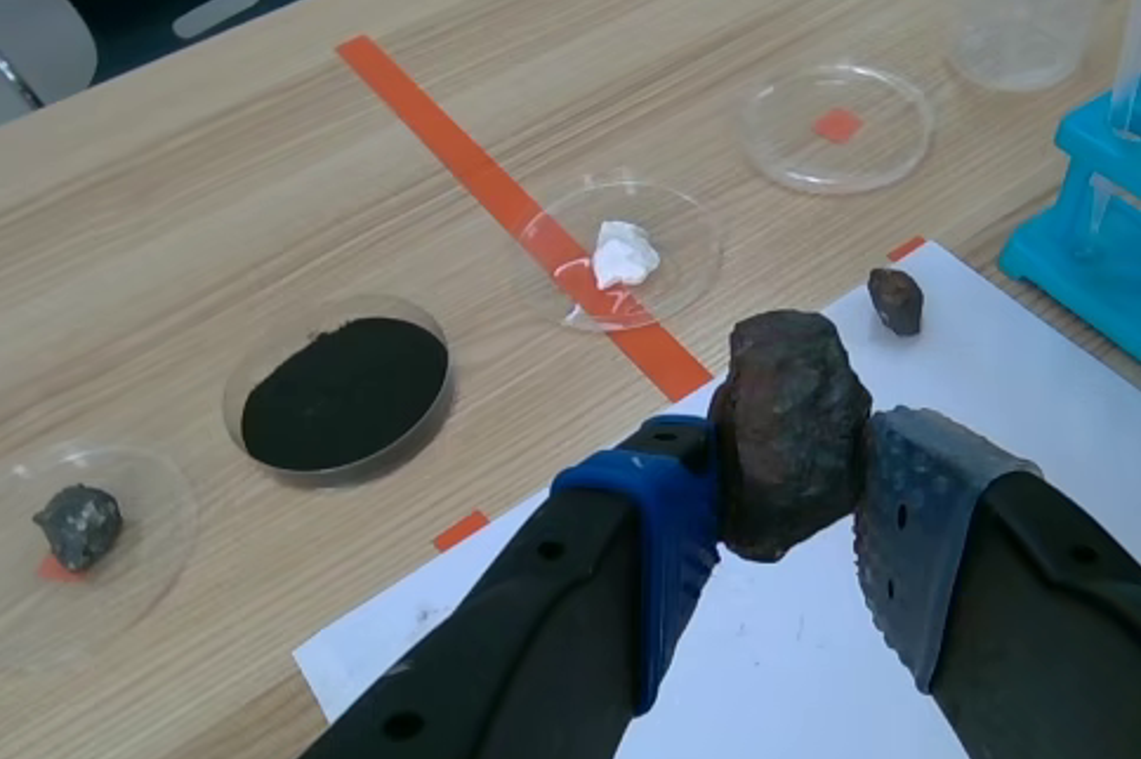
Prompt: After spinning the image half a turn, is the dark stone at pixel 81,517 on the right-hand side?
Response: Yes

Prompt: With pixel x increasing to the right, is the image centre's x minus the dark stone at pixel 81,517's x-coordinate negative or positive?
Response: Positive

